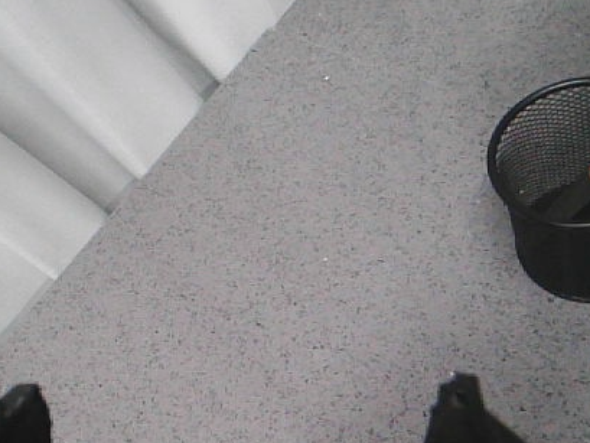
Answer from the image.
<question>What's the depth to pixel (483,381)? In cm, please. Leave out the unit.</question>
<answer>41.9</answer>
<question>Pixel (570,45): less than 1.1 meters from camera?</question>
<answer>yes</answer>
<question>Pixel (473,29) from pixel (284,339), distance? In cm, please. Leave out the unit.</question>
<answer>27.7</answer>
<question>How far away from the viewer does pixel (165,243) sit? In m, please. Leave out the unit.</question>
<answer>0.557</answer>
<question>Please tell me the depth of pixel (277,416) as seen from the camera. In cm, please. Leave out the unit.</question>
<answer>45.1</answer>
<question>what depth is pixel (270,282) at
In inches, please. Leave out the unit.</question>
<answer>19.8</answer>
